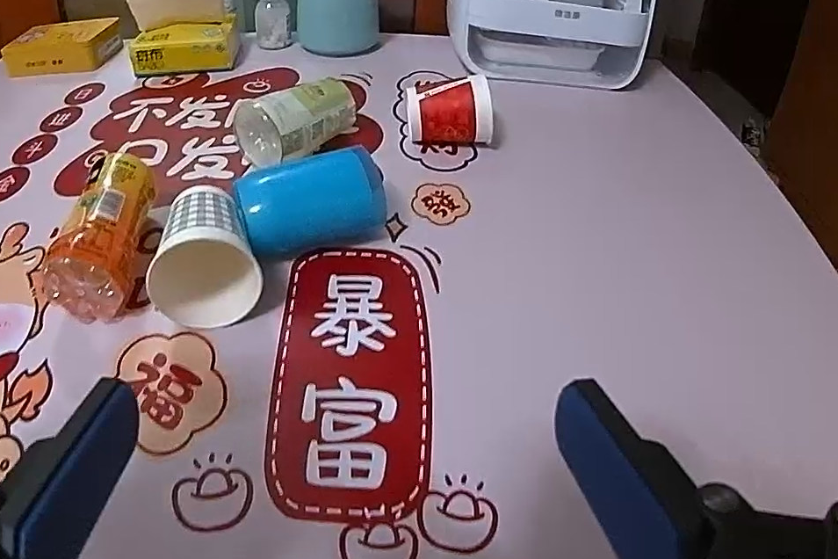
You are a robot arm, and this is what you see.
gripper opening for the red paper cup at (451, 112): 3.2 inches
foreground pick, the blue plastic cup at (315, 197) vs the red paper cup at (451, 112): the blue plastic cup
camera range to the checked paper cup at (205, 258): 12.8 inches
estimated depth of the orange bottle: 13.1 inches
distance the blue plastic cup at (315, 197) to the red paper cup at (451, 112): 7.2 inches
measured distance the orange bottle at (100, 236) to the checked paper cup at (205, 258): 3.1 inches
